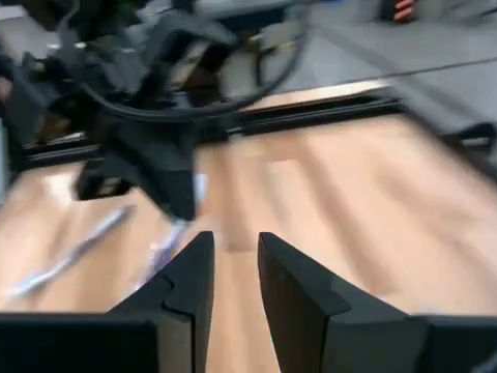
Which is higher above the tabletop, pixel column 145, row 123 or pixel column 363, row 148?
pixel column 145, row 123
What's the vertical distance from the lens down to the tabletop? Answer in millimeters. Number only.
302
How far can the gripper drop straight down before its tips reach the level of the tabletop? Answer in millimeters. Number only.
222
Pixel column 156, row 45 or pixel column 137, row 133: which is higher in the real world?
pixel column 156, row 45
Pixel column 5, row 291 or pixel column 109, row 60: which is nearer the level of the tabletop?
pixel column 5, row 291
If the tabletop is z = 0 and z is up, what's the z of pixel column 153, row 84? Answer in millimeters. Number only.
230
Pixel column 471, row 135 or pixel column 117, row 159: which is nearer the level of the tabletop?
pixel column 471, row 135
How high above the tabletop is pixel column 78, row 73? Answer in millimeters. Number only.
244
